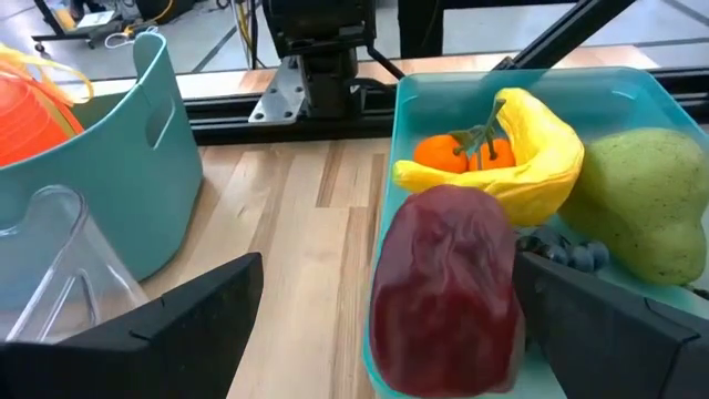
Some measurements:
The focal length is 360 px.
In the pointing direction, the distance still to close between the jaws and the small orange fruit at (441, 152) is 0.18m.
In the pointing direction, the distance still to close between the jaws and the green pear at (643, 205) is 0.08m.
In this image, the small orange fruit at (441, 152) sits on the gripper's right.
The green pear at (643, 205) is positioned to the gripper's right.
